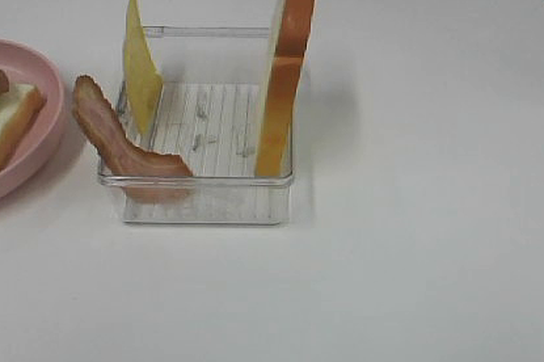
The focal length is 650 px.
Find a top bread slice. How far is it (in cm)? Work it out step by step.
Pixel: (294, 12)
Opposite edges: (267, 72), (300, 78)
Size in the image = sqrt((300 - 267)^2 + (78 - 72)^2) = 34 px
Actual size ≈ 2.1 cm
Depth = focal length * actual size / size in the image = 650 * 2.1 / 34 = 40.1 cm
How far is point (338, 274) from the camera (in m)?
0.44
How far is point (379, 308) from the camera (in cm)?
42.4
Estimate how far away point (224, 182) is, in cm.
43.6
